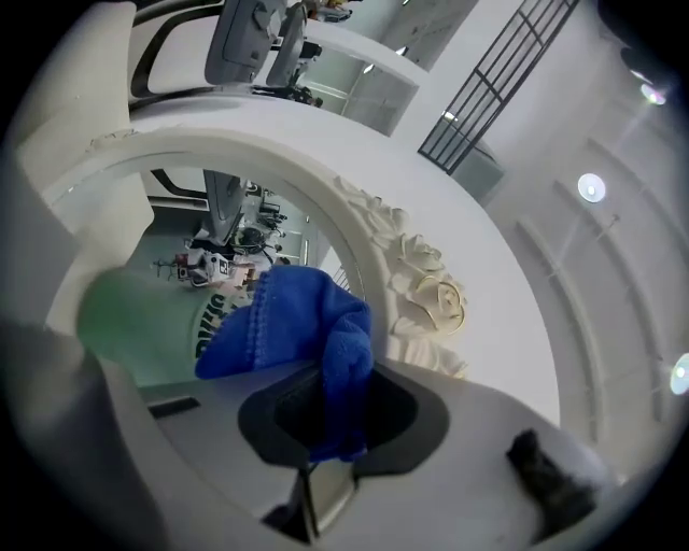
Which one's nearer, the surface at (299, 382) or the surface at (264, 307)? The surface at (299, 382).
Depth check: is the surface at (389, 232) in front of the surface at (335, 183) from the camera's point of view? Yes.
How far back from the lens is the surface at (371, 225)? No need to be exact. Around 17 cm.
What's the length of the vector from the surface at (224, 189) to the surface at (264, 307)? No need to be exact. Around 89 cm.
